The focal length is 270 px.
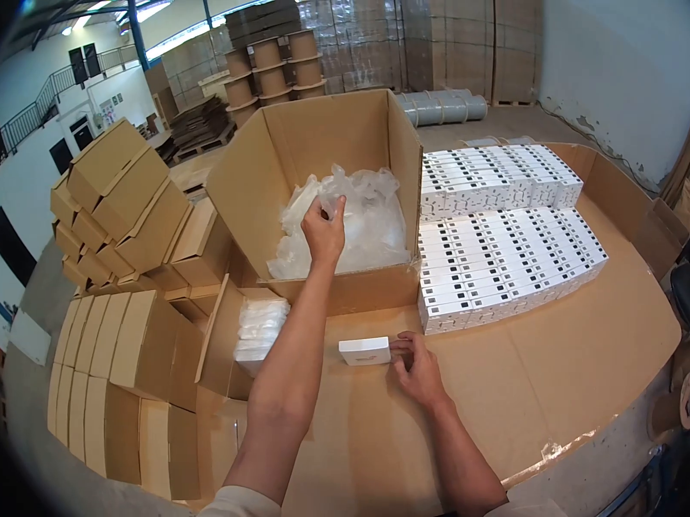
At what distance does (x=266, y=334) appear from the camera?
467 millimetres

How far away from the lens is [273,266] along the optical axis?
504mm

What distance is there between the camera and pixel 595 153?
564mm

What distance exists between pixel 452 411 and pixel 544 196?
22.94 inches

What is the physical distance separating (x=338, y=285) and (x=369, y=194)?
0.731 feet

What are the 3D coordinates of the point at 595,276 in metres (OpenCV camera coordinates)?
(0.666, 0.064, 0.471)

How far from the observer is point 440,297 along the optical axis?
47.1 cm

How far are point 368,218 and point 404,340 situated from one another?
289 mm

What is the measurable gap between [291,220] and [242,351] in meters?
0.294

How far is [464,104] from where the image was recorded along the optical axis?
2.578 m

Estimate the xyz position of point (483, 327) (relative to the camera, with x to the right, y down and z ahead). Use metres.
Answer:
(0.292, 0.153, 0.499)

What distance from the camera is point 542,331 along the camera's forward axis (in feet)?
1.447

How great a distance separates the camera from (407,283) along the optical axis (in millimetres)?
493

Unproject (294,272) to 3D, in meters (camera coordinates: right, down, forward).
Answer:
(-0.103, 0.030, 0.534)

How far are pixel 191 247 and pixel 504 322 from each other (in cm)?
69.0

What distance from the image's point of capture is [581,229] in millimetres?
492

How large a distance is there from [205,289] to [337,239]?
1.201 ft

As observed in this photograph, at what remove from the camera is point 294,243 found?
21.07 inches
